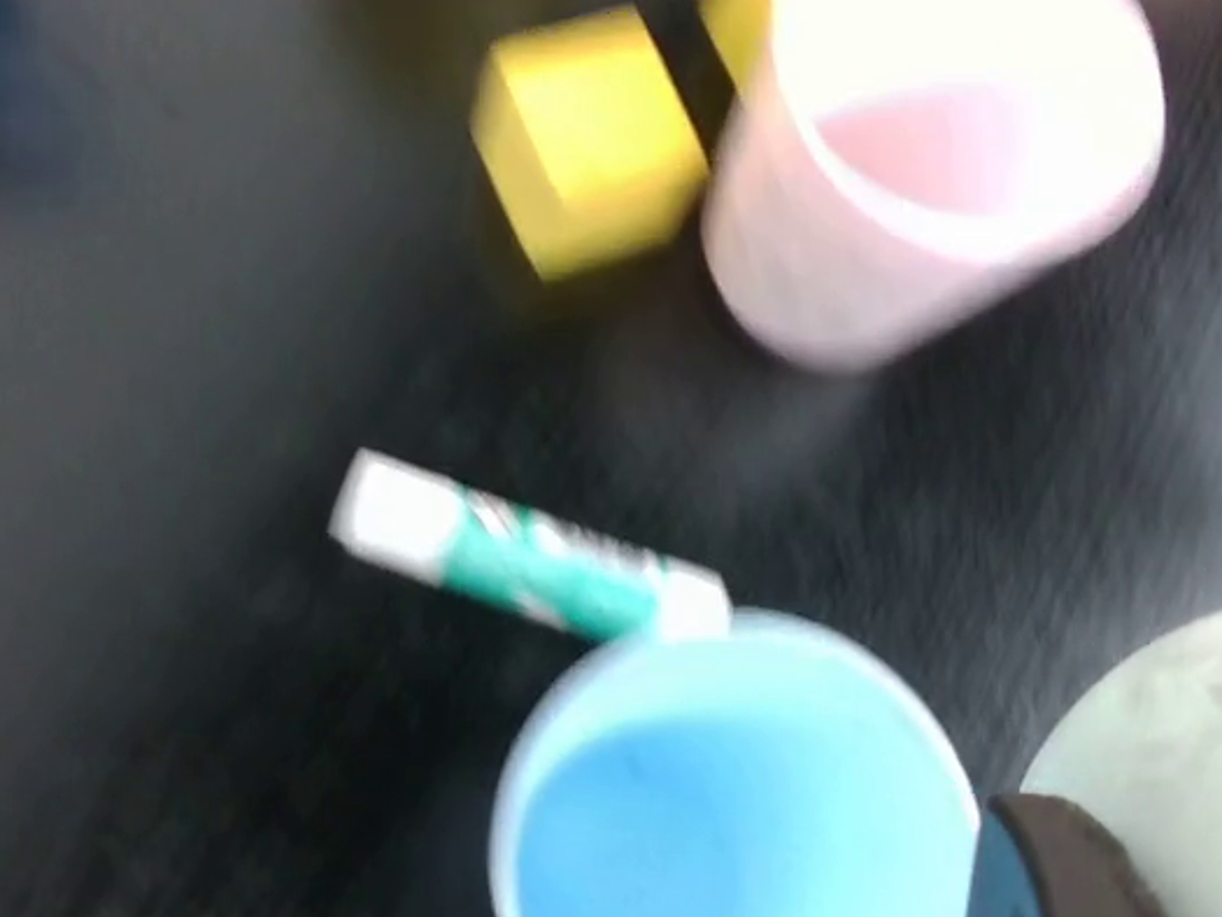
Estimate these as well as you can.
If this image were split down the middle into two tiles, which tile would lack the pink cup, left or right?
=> left
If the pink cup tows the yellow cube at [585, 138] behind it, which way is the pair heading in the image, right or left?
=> right
